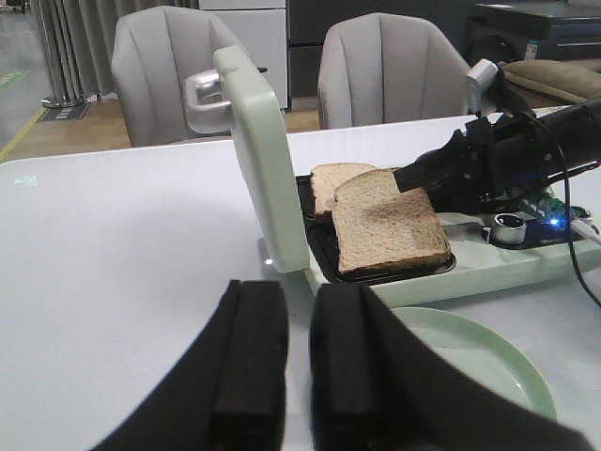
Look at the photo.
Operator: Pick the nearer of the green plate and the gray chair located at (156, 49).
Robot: That's the green plate.
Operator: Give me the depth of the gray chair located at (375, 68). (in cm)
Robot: About 144.4 cm from the camera.
